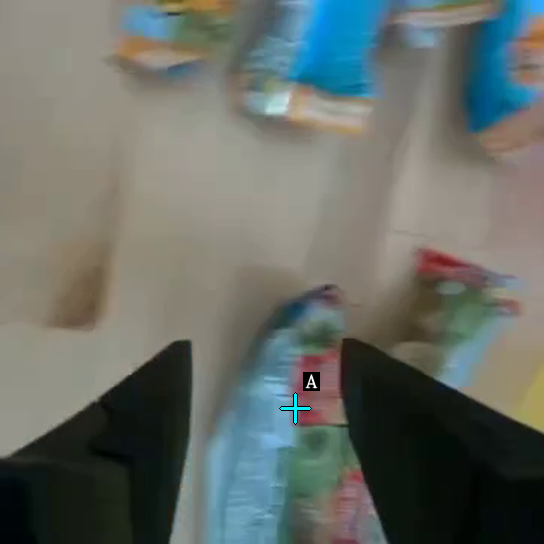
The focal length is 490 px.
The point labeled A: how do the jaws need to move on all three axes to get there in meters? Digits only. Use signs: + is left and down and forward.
(-0.015, 0.042, 0.038)

